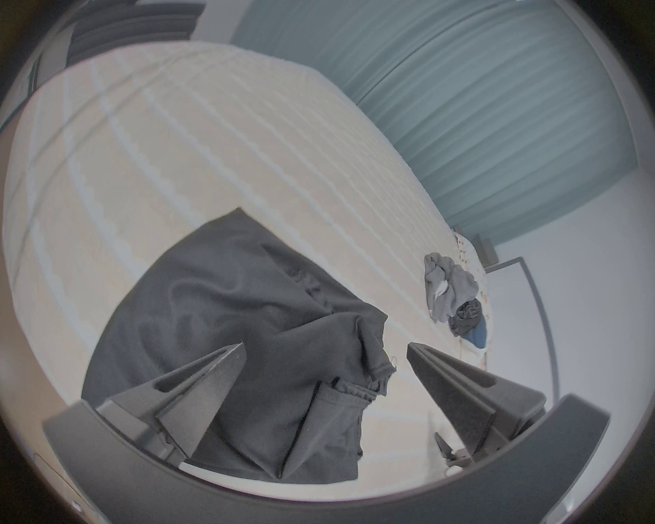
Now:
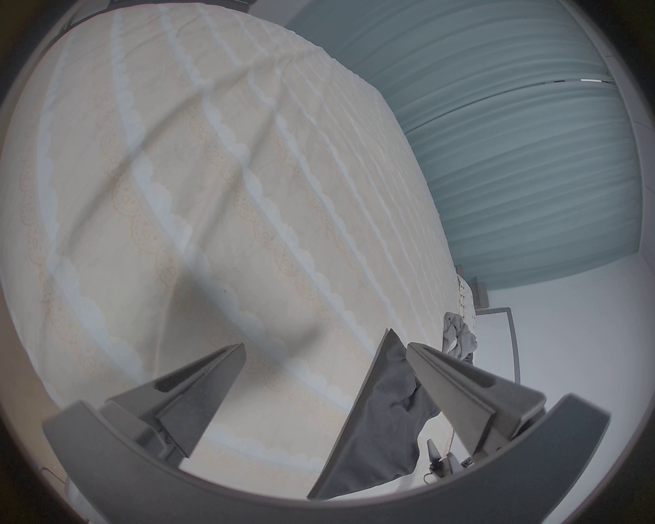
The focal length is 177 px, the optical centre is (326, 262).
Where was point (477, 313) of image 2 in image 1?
[487, 271]
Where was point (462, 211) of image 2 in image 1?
[441, 162]
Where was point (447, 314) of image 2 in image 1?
[429, 256]
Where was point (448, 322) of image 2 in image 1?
[432, 264]
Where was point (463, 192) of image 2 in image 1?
[436, 142]
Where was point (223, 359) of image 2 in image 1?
on the gripper
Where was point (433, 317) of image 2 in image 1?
[392, 244]
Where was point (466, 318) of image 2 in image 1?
[470, 272]
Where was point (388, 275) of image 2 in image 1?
[254, 160]
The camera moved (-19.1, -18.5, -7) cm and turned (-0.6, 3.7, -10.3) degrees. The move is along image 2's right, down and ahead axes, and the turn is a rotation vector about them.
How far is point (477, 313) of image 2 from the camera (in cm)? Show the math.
Same point in image 1: (487, 271)
Lens distortion: too large to triangulate
Depth by eye ~ 129.4 cm
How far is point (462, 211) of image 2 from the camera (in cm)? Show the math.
Same point in image 1: (441, 162)
Lens distortion: too large to triangulate
Depth by eye ~ 119.2 cm
